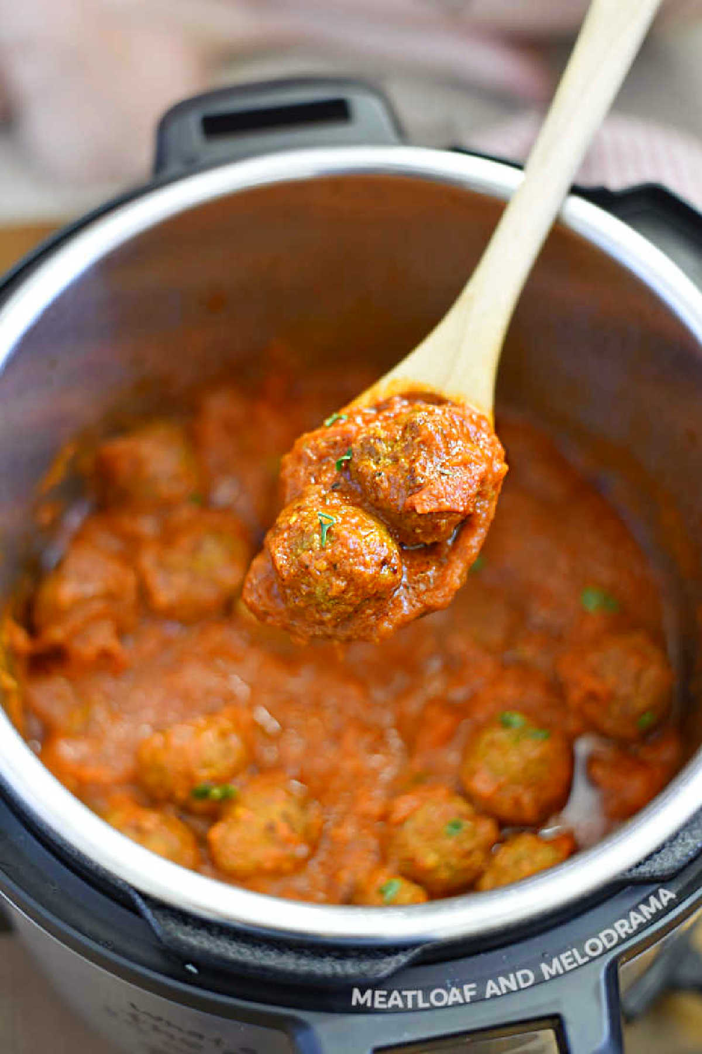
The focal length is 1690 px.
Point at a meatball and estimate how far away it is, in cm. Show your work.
Position in the image: (322, 567)
Opposite edges: (250, 607), (385, 529)
Span in pixels = sqrt((385 - 250)^2 + (607 - 529)^2) = 156 px
True span ≈ 3.4 cm
Depth = focal length * true span / span in pixels = 1690 * 3.4 / 156 = 36.8 cm
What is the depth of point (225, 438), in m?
0.495
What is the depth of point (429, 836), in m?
0.415
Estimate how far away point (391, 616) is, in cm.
38.2
